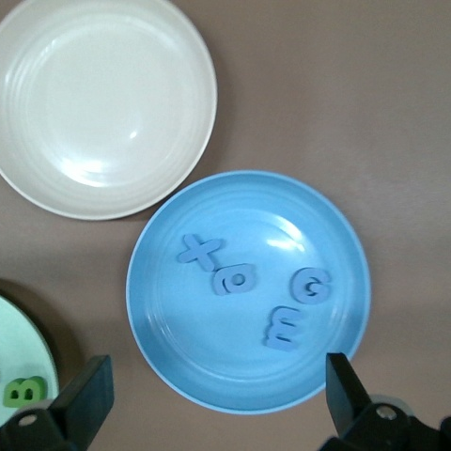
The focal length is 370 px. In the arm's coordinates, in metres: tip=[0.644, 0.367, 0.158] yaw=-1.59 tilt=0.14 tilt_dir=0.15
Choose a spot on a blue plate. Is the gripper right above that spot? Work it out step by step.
Blue plate: at (248, 287)
Going straight down, the gripper lands at: (233, 299)
Offset right in the picture: about 0.013 m
Offset up in the picture: about 0.011 m
Picture right, in the arm's axes = (cos(yaw), sin(yaw)) = (cos(-1.59), sin(-1.59)) = (-0.019, -1.000)
Picture up, in the arm's axes = (-sin(yaw), cos(yaw)) = (1.000, -0.019)
Move = offset right * picture right + offset up * picture up = 0.013 * (-0.019, -1.000) + 0.011 * (1.000, -0.019) = (0.011, -0.013) m
Goal = tip + move = (0.644, 0.367) + (0.011, -0.013) = (0.655, 0.354) m
Distance to move = sqrt(0.011^2 + (-0.013)^2) = 0.017 m
Lined up (within 0.02 m)? 0.017 < 0.02, so yes
